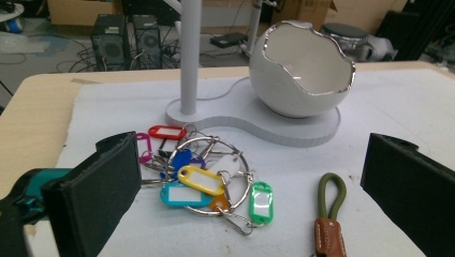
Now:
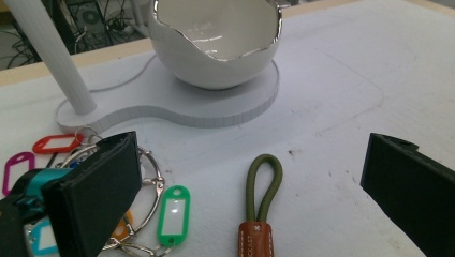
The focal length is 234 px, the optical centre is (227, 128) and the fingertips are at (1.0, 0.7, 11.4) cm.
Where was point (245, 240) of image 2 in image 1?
[321, 231]
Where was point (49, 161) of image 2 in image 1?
[161, 144]
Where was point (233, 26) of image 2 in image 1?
[310, 71]
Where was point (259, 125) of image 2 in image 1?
[322, 152]
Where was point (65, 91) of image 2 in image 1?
[183, 93]
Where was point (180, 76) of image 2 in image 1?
[266, 101]
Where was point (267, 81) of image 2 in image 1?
[329, 119]
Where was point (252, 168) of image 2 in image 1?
[322, 181]
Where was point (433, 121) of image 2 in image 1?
out of view
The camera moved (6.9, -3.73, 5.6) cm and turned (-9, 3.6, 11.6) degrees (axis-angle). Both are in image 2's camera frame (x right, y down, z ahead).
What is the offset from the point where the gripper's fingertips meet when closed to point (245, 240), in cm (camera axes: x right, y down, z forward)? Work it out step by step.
Match in image 1: (321, 231)
Lens distortion: small
Corrected for the turn = (321, 231) rotated by (9, -3.6, -11.6) degrees = (314, 170)
Disparity in y = 170 - 240 = -70 px
Pixels from centre = 170 - 128 = 42 px
Depth = (focal length * move down - pixels from centre * move ahead) / disparity = (234 * (-3.73) - 42 * 5.6) / (-70) = (-872.82 - 235.2) / (-70) = -1108.02 / (-70) = 15.8 cm
Right of the camera = (x - centre x) * depth / focal length = (245 - 227) * 15.8 / 234 = 1.2 cm
Down from the camera = (y - centre y) * depth / focal length = (240 - 128) * 15.8 / 234 = 7.6 cm
Offset = (right, down, depth) - fingertips = (1.2, 7.6, 15.8) - (1.0, 0.7, 11.4) = (0.2, 6.9, 4.4) cm
Between the fingers? no
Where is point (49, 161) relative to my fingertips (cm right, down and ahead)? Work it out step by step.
Match in image 1: (161, 144)
Lens distortion: small
Corrected for the turn = (161, 144) rotated by (9, -3.6, -11.6) degrees = (146, 122)
Disparity in x = 146 - 49 = 97 px
Pixels from centre = 146 - 227 = -81 px
Depth = (focal length * move right - pixels from centre * move ahead) / disparity = (234 * 6.9 - (-81) * 5.6) / 97 = (1614.6 - (-453.6)) / 97 = 2068.2 / 97 = 21.3 cm
Right of the camera ≈ -16.4 cm
Down from the camera ≈ 3.0 cm
Offset = (right, down, depth) - fingertips = (-16.4, 3.0, 21.3) - (1.0, 0.7, 11.4) = (-17.4, 2.3, 9.9) cm
Between the fingers? no
